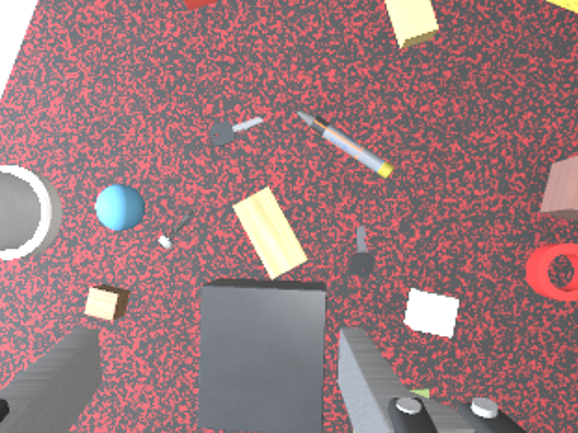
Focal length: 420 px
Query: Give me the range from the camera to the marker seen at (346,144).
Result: 38.2 centimetres
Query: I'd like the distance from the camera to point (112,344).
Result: 39.4 centimetres
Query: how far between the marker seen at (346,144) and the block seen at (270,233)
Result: 10.5 centimetres
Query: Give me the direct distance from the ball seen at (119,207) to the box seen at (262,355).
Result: 17.7 centimetres
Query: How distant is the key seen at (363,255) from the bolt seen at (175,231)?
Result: 17.5 centimetres
